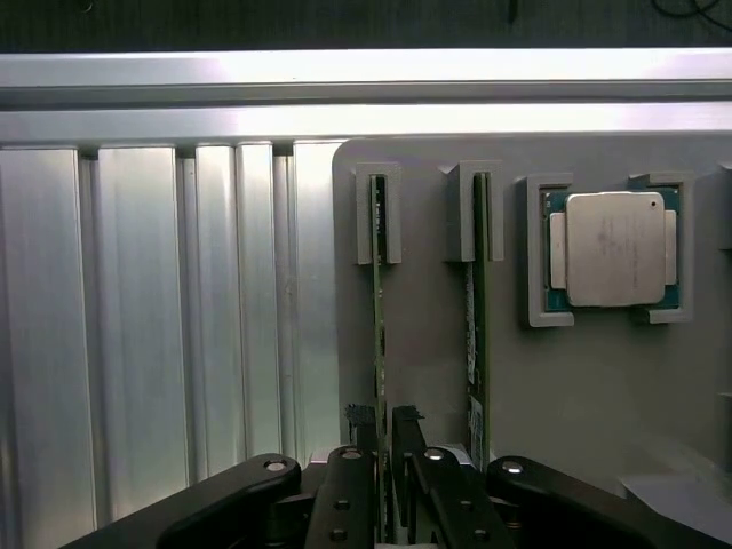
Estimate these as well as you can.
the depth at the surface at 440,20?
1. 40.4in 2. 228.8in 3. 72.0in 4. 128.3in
1
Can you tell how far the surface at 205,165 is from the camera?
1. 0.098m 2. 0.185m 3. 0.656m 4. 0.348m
2
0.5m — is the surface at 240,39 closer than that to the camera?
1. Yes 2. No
2
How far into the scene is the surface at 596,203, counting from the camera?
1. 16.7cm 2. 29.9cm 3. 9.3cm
1
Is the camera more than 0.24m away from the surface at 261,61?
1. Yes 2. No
2
